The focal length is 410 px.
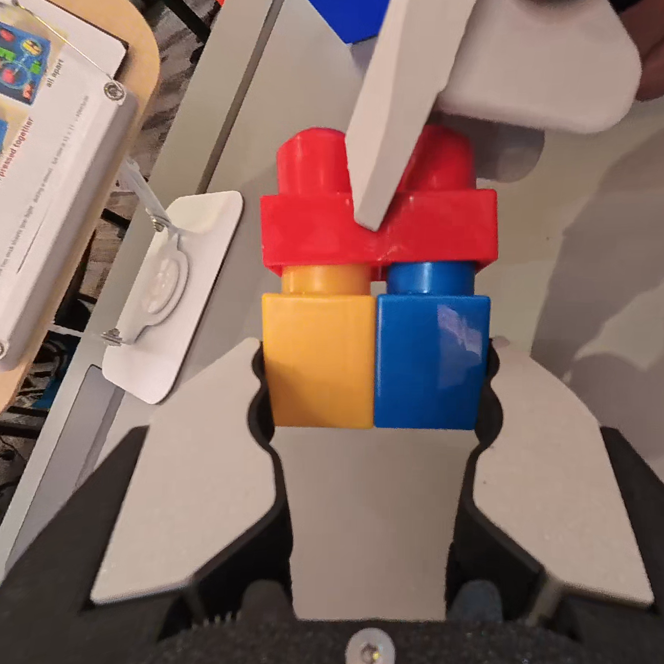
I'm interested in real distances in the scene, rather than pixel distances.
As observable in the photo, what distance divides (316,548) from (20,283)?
252 mm

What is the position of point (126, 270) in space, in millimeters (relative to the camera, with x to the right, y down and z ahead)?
(-257, -73, 570)

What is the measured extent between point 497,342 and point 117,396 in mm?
453

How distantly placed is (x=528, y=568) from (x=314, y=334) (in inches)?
3.02

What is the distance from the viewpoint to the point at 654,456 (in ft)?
0.48

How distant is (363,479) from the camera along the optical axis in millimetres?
230

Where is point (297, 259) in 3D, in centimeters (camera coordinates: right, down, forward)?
(-0.8, -1.9, 11.5)

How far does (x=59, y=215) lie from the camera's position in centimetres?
30.1

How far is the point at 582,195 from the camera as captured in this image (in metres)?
0.21

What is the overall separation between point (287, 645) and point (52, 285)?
1.084 ft

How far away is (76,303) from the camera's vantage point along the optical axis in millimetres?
1841

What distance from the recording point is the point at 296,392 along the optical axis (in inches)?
4.66

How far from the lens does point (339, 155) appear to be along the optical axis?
0.374 feet

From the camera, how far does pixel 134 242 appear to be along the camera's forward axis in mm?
584

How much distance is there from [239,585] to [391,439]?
171 millimetres

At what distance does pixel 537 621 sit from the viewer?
5.7 cm

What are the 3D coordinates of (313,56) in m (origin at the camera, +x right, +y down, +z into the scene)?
(-0.014, -0.270, 0.442)

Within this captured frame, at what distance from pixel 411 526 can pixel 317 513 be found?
65mm
